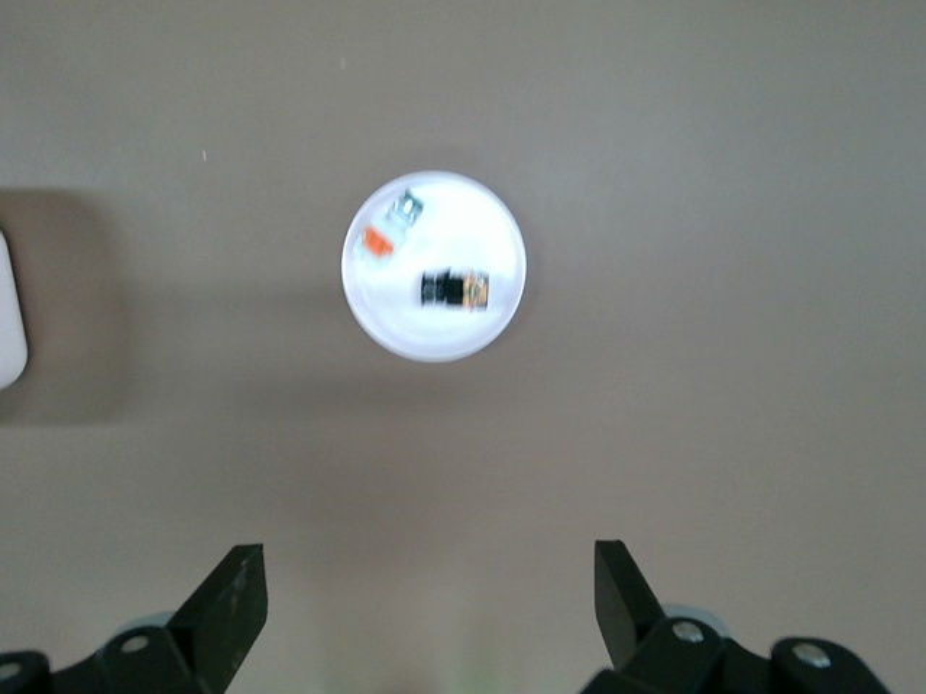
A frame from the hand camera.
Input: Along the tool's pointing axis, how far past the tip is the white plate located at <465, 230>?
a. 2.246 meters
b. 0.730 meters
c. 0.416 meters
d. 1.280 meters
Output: c
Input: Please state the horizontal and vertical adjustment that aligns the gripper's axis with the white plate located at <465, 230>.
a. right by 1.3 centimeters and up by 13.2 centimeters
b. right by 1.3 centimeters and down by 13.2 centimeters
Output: a
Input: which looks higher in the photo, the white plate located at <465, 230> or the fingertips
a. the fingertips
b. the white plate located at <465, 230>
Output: b
